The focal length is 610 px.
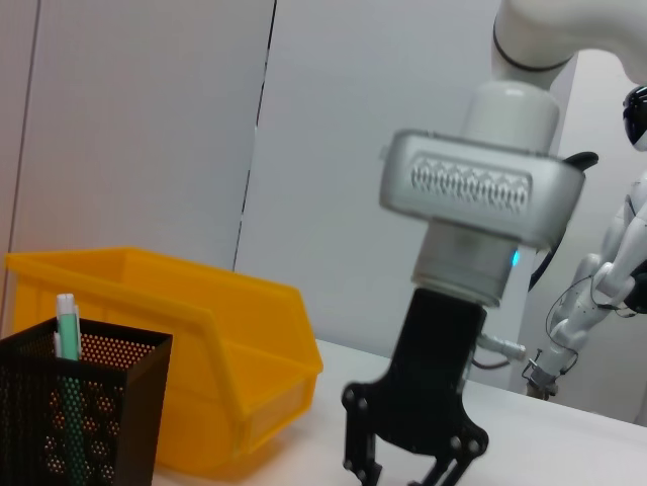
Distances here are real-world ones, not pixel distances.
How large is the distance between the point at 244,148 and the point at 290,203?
0.099 metres

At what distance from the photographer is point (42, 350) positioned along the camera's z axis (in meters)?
0.361

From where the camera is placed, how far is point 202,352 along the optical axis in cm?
40.6

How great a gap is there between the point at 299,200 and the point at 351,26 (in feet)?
0.786

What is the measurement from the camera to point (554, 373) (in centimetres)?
186.2

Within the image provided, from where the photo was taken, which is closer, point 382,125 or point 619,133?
point 382,125

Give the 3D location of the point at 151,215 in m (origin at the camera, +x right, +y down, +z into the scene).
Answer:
(-0.182, -0.033, 0.680)

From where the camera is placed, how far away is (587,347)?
89.85 inches

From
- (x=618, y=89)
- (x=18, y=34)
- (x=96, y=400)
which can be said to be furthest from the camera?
(x=618, y=89)

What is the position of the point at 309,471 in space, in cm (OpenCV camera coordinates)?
(-0.5, 17.1, 46.8)

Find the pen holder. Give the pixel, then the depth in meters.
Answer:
(76, 406), 0.308 meters

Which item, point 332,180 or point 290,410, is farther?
point 332,180

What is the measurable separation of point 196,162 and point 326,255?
22.2 centimetres

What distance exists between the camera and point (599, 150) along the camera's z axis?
7.479ft

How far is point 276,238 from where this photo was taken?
867mm

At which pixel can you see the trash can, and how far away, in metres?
(203, 345), 0.405 metres

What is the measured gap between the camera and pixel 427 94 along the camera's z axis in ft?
2.621

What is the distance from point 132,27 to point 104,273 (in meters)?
0.237

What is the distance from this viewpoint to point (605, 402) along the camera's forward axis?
2189 mm
